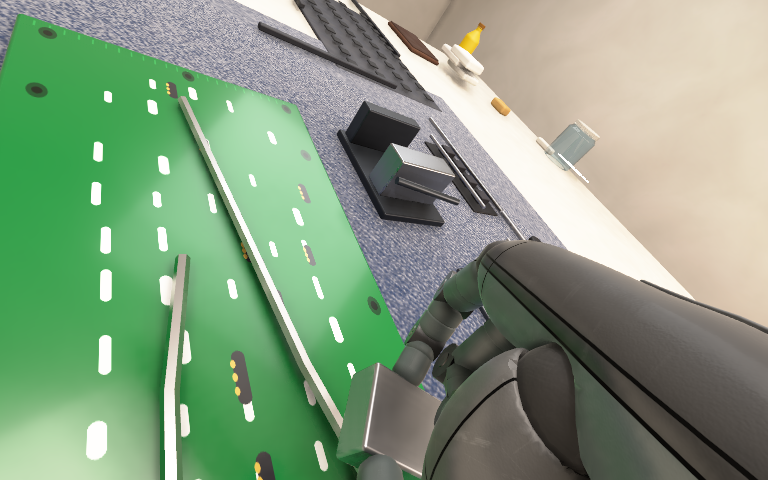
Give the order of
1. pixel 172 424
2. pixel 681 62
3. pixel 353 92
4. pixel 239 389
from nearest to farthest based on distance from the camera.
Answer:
1. pixel 172 424
2. pixel 239 389
3. pixel 353 92
4. pixel 681 62

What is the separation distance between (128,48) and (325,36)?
21.43 inches

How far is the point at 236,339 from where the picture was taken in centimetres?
26.7

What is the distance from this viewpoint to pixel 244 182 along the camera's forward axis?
1.254 ft

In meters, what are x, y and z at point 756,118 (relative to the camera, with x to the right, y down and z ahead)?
(1.375, -0.449, 1.401)

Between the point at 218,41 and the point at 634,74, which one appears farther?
the point at 634,74

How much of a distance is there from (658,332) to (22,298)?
0.959 ft

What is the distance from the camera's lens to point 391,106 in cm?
82.0

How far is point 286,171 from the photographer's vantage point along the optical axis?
1.424 ft

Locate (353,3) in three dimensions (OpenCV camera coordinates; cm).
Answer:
(-10.8, -83.8, 134.5)

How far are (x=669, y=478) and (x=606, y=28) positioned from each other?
90.14 inches

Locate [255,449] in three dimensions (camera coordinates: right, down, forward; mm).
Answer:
(-77, 125, 227)

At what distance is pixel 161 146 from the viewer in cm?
35.2

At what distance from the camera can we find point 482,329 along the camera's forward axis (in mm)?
165

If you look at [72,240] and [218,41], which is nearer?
[72,240]

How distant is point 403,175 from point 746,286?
160.7cm

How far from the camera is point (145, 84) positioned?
0.400 m

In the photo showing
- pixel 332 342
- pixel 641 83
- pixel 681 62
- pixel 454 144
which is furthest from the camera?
pixel 641 83

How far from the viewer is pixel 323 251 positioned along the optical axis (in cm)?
37.8

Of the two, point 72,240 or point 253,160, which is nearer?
point 72,240

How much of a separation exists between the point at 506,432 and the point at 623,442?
0.023 m

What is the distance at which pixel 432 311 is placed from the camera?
0.195 meters

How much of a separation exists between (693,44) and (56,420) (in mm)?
2172
